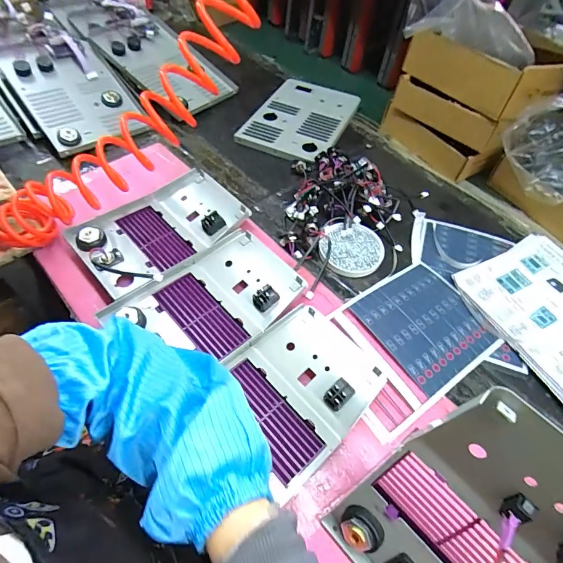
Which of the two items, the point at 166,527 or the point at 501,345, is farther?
the point at 501,345

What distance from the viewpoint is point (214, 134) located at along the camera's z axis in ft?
2.493

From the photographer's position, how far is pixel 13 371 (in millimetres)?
243

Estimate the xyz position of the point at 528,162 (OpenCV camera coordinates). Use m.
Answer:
(0.414, -0.199, 0.609)

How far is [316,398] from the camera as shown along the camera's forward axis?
0.414 meters

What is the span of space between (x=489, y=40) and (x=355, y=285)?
494 mm

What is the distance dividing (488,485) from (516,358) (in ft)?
0.940

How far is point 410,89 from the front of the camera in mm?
728

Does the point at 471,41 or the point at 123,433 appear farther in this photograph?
the point at 471,41

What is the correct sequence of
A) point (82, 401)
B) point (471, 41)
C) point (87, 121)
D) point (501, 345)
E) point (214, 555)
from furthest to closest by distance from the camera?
point (87, 121)
point (471, 41)
point (501, 345)
point (82, 401)
point (214, 555)

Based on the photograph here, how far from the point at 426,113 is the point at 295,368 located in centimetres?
61.0

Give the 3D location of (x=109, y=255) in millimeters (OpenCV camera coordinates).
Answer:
(-241, -37, 507)

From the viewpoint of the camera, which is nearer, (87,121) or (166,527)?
(166,527)

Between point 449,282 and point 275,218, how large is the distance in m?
0.289

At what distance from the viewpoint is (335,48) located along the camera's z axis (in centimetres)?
101.4

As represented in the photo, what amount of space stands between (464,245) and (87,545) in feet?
1.978

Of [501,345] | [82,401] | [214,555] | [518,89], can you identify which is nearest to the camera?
[214,555]

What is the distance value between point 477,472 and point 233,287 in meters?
0.343

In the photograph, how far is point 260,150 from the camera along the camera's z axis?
0.725 metres

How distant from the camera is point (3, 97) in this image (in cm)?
73.5

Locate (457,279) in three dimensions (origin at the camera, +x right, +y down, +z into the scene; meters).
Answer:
(0.264, -0.002, 0.545)

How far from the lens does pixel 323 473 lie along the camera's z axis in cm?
38.8

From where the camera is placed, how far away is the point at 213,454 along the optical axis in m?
0.246
